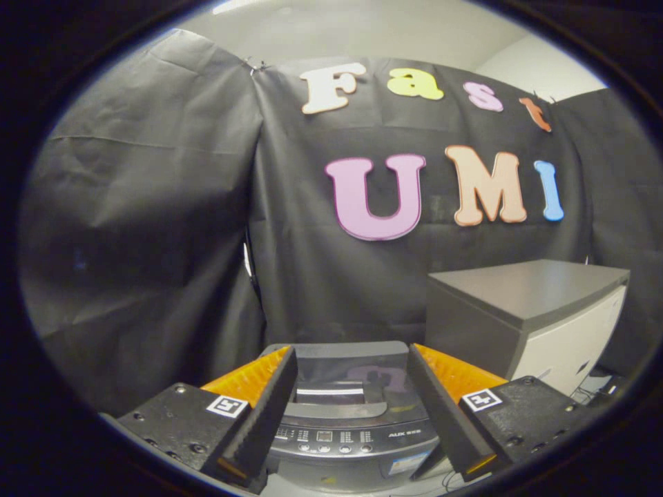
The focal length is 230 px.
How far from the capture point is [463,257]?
519 mm

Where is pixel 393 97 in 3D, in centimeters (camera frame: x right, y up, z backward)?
(16.2, 50.7, -49.7)

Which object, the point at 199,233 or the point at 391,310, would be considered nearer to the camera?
the point at 199,233

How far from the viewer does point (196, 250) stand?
0.443 meters

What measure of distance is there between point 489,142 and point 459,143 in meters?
0.112

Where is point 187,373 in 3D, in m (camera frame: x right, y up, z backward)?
(-0.329, -0.304, -0.346)

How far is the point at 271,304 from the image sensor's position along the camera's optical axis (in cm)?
62.1

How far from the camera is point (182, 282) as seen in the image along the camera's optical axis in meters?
0.401

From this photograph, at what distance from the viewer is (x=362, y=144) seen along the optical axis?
52.5 centimetres

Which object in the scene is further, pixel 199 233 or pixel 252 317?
pixel 252 317

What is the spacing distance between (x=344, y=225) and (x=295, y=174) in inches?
7.91

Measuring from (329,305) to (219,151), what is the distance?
1.795 feet

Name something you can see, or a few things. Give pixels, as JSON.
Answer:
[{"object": "grey-topped cabinet", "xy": [528, 310]}, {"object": "control panel", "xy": [349, 436]}]

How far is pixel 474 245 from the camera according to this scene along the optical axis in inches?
20.12

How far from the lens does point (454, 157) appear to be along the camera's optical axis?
494 millimetres

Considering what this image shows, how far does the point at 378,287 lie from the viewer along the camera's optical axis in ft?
1.805

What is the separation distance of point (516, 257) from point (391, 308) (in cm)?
41.8
